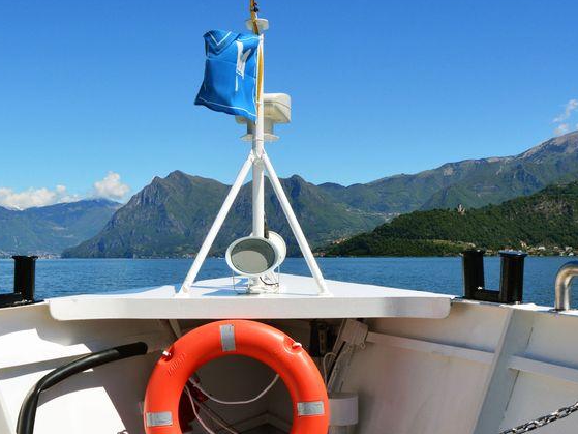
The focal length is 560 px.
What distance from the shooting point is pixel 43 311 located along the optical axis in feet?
9.32

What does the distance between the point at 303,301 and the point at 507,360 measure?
966 mm

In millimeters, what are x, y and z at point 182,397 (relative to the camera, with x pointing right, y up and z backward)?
(-647, -1092, -3333)

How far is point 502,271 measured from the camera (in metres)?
2.58

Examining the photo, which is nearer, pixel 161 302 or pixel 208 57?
pixel 161 302

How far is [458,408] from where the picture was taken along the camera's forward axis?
103 inches

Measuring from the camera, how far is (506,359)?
8.10ft

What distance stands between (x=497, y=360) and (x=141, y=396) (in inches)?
77.2

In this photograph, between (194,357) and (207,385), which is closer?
(194,357)

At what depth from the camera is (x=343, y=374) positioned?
3.43m

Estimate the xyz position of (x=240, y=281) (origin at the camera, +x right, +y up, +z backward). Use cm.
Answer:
(-35, -46, -397)

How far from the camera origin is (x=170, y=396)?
267cm

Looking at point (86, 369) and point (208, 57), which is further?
point (208, 57)

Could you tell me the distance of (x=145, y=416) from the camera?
263cm

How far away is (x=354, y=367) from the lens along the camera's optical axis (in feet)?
11.2

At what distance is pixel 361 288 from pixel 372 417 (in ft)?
2.88

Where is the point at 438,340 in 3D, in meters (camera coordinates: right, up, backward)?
(0.76, -0.63, -2.90)

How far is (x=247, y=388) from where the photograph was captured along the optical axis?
3.87 m

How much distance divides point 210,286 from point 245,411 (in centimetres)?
90

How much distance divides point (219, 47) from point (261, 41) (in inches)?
11.7

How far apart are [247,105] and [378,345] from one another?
162cm
